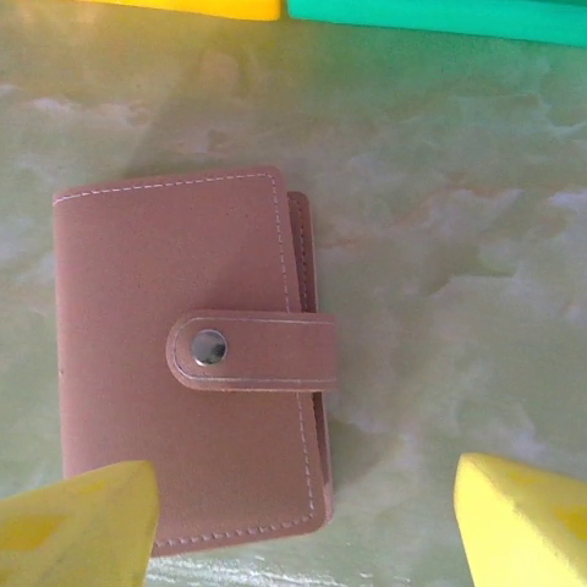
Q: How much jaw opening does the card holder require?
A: approx. 8.0 centimeters
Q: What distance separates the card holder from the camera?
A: approx. 12.7 centimeters
